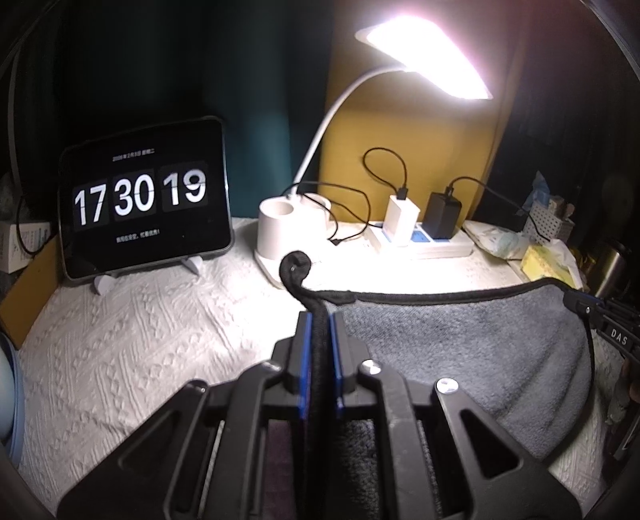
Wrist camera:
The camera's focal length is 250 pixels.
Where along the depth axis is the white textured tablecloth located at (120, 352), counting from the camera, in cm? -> 16.6
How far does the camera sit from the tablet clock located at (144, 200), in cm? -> 24.0
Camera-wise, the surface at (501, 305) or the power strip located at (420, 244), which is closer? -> surface at (501, 305)
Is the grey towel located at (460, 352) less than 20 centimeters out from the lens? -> Yes.
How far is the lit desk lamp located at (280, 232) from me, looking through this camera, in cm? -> 27.8
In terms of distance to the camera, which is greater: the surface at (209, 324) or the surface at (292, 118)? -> surface at (292, 118)
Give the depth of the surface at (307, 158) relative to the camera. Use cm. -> 26.9
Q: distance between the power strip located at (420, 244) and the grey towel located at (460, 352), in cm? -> 24.2
